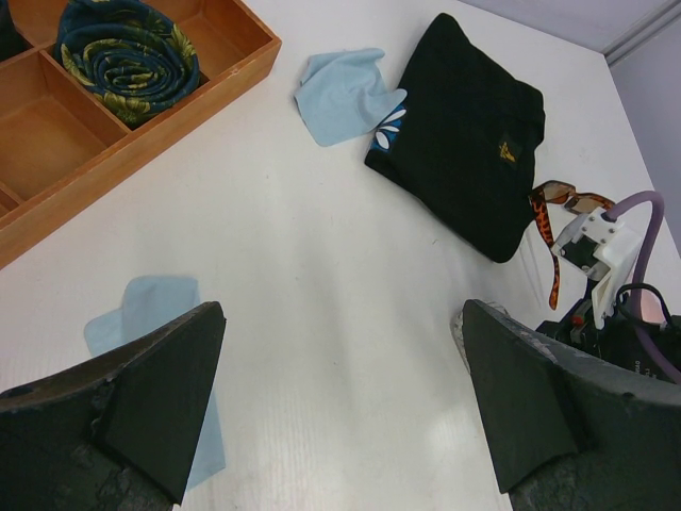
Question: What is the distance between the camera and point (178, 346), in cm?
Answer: About 10.7 centimetres

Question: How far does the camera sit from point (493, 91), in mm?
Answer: About 546 millimetres

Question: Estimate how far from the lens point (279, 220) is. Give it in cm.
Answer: About 37.7 centimetres

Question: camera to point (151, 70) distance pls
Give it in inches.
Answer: About 12.8 inches

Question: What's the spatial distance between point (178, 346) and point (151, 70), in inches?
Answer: About 11.7 inches

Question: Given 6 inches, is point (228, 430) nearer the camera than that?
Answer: No

